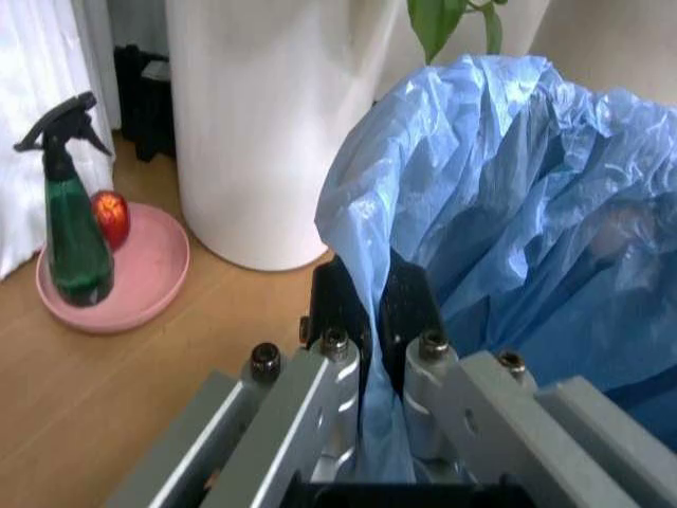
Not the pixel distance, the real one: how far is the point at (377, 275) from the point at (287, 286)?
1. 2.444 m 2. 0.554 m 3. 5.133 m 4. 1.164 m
2.
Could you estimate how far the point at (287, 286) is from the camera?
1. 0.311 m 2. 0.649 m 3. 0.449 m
2.
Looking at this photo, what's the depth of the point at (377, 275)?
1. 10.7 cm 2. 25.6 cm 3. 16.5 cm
1.
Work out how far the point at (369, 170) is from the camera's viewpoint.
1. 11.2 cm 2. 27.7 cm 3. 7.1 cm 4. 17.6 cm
1.
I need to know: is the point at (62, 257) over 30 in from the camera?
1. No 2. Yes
1.
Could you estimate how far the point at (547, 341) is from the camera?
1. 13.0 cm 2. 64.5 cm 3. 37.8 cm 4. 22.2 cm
4.
